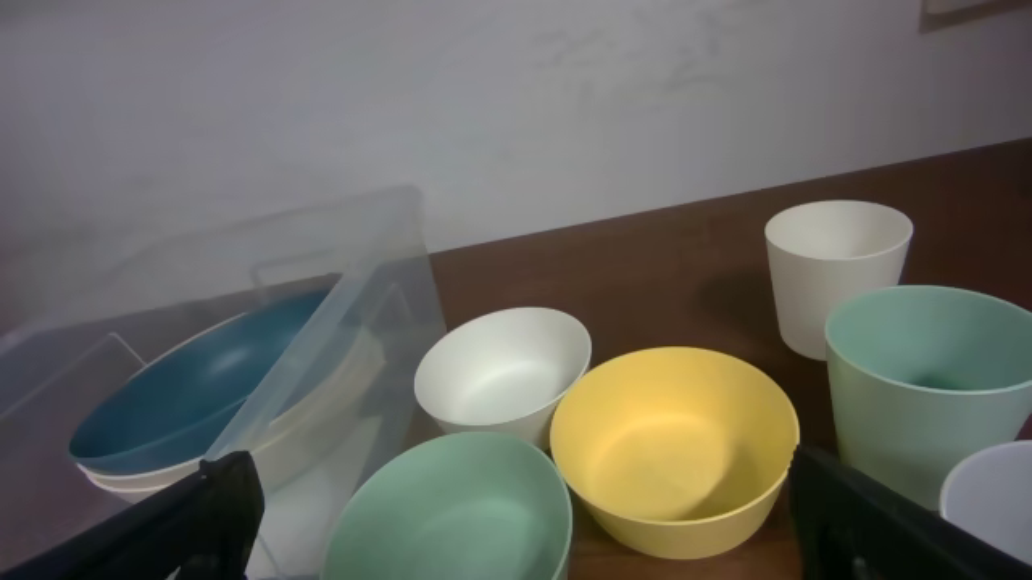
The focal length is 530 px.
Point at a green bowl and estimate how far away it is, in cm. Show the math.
Location: (457, 516)
Edges: (347, 505), (570, 505)
Size in pixels = 570 - 347 = 223 px
Physical size ≈ 11.4 cm
Distance from the camera = focal length × physical size / size in pixels = 530 × 11.4 / 223 = 27.1 cm
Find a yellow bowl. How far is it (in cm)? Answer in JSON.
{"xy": [674, 426], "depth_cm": 31.6}
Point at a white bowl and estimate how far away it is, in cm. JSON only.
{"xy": [495, 376], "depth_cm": 40.0}
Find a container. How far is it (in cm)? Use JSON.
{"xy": [929, 361], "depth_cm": 25.9}
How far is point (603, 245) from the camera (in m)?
0.557
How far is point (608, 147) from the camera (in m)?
0.571
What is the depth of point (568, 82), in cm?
54.3
